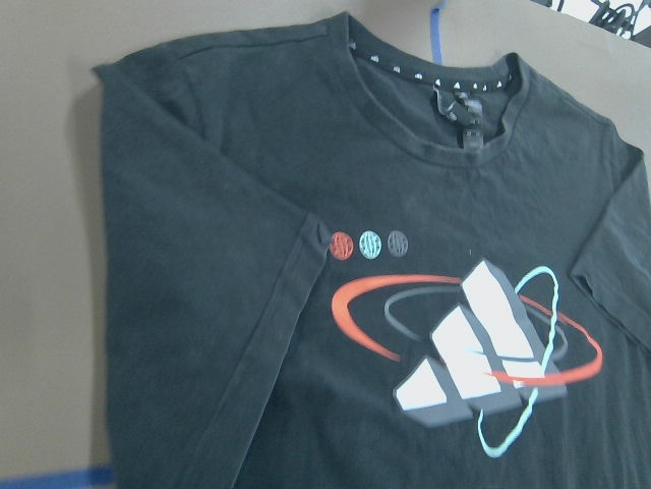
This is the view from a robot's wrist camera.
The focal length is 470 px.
Prompt: Hey, which is nearer the camera, point (453, 281) or point (135, 212)? Reply in plain English.
Response: Should be point (135, 212).

Prompt: Estimate the camera's range to point (435, 69). Roughly is fine. Reply in plain English.
Response: It's about 40 cm away.

Prompt: Say the depth of point (457, 163). Roughly is fine. Reply in plain English.
Response: Roughly 38 cm.

Prompt: Could you check which is nearer to the camera, point (72, 234) or point (370, 454)? Reply in plain English.
Response: Point (72, 234) is closer to the camera.

Prompt: So how far away from us is point (26, 324) in this picture? Roughly is fine. Reply in plain English.
Response: Close to 23 cm.

